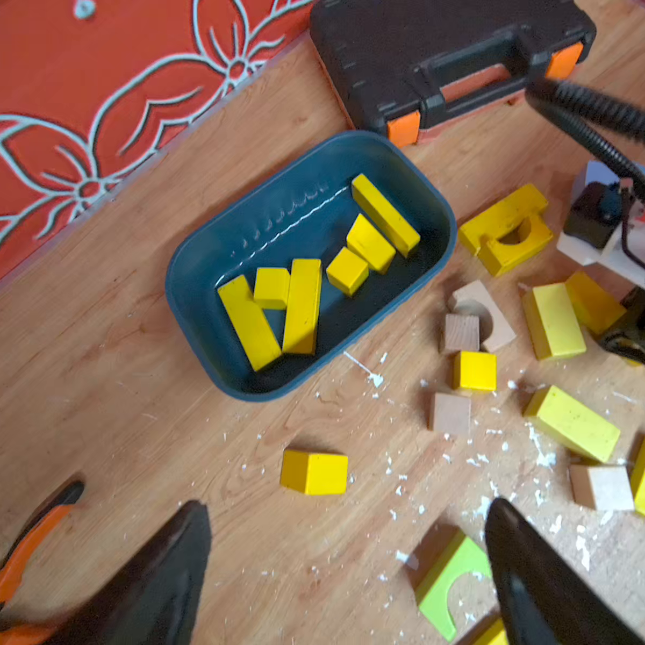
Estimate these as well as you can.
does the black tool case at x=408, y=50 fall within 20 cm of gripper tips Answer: No.
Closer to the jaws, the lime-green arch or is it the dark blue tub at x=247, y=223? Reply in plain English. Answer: Nearer: the lime-green arch
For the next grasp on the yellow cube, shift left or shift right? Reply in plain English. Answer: Left, that's it.
